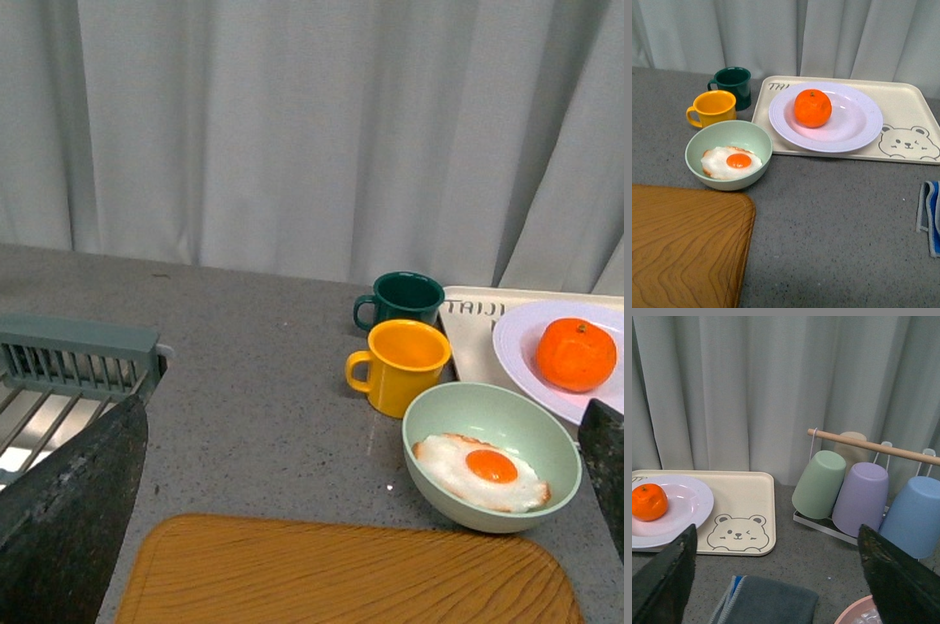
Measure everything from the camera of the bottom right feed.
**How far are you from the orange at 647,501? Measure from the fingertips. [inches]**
17.5 inches

